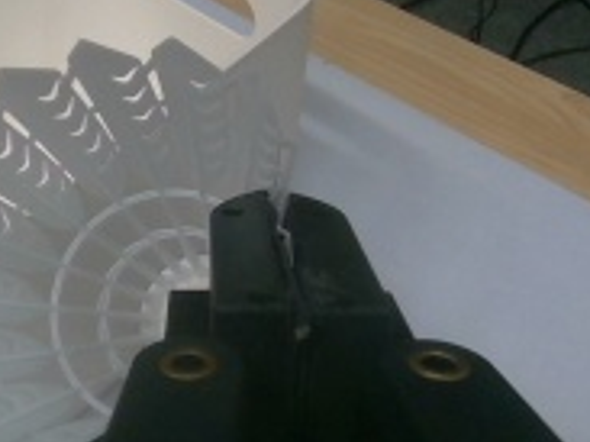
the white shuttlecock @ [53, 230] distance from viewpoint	15.4 cm
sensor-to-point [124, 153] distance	15.8 cm
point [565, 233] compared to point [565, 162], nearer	point [565, 233]
